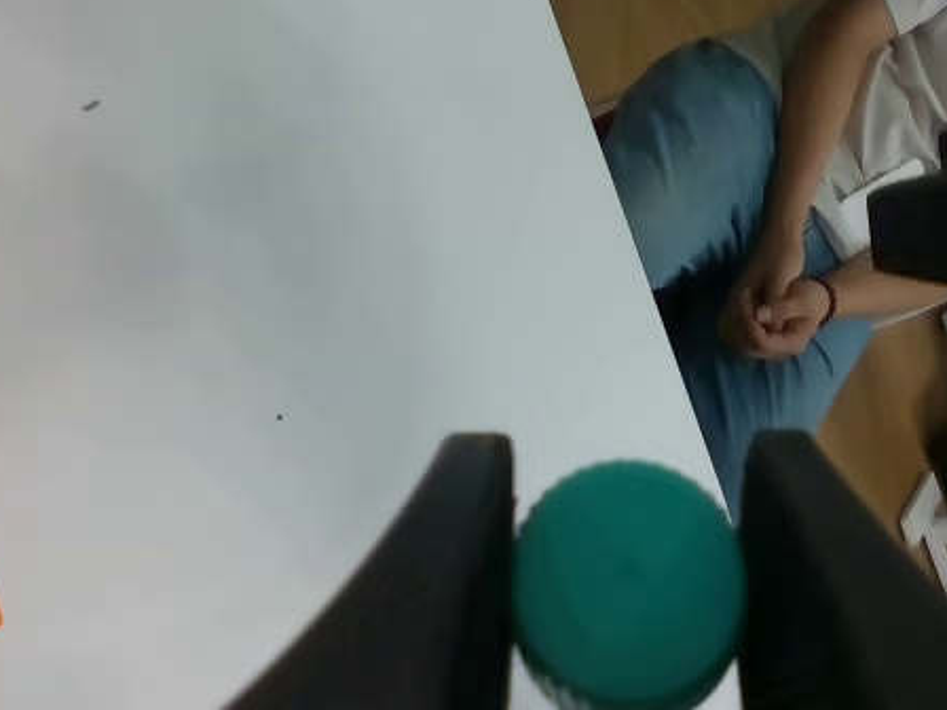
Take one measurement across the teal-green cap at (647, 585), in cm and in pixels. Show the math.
Actual size: about 2.0 cm
Edge pixels: (514, 585), (743, 585)
Size in pixels = 743 - 514 = 229 px
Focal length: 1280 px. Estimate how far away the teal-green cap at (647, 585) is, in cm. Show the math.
Distance = focal length * actual size / size in pixels = 1280 * 2.0 / 229 = 11.2 cm
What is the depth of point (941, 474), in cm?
311.6
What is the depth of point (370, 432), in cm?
46.3
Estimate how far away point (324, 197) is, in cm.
47.8
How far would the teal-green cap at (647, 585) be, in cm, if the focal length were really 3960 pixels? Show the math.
Distance = focal length * actual size / size in pixels = 3960 * 2.0 / 229 = 34.6 cm
